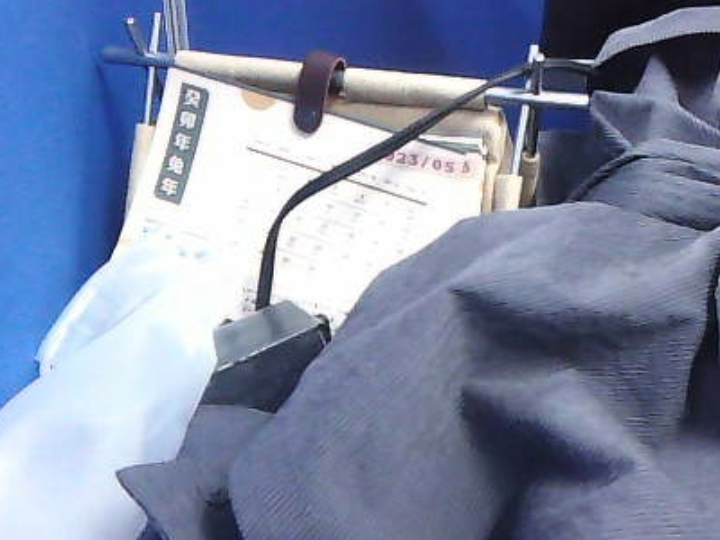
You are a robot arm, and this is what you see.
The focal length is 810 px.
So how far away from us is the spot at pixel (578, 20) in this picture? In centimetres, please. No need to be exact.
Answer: The spot at pixel (578, 20) sits about 42 centimetres away.
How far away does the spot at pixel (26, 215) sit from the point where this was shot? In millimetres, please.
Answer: Somewhere near 335 millimetres.
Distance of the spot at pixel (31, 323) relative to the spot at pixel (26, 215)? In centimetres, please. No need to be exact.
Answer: Straight line: 4 centimetres.
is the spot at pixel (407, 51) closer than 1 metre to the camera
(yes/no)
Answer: yes
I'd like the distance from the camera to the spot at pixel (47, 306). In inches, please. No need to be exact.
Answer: Depth: 14 inches.
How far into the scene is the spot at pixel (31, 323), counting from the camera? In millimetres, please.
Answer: 344 millimetres from the camera.
